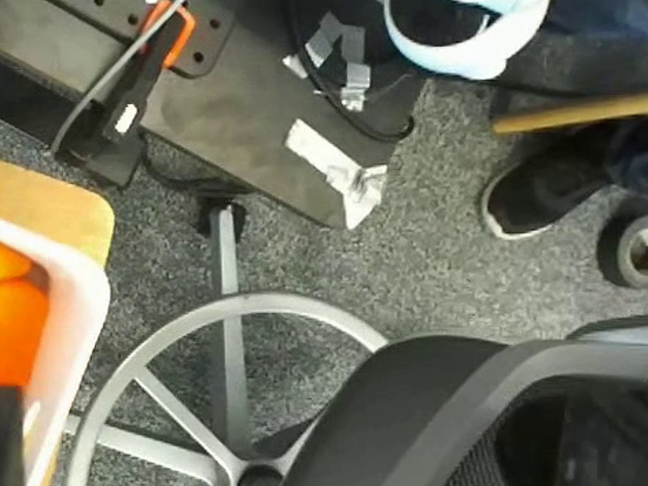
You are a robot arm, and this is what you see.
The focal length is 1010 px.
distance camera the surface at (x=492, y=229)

approximately 168 centimeters

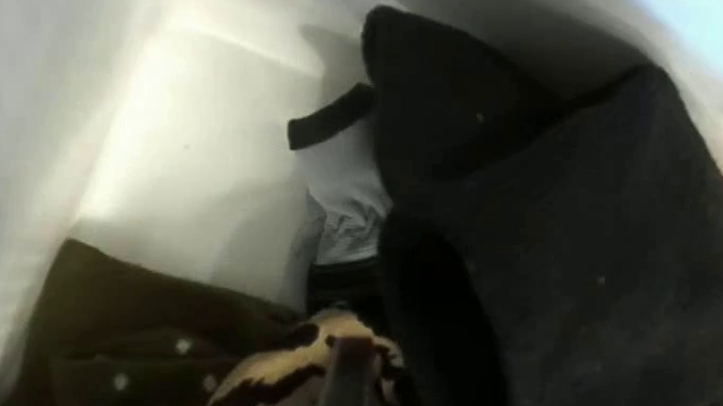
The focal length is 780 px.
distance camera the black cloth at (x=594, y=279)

approximately 14 centimeters

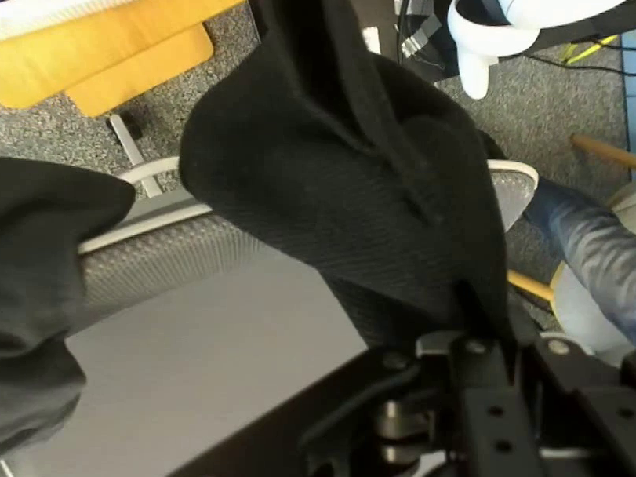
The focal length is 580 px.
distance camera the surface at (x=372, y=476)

approximately 12 centimeters

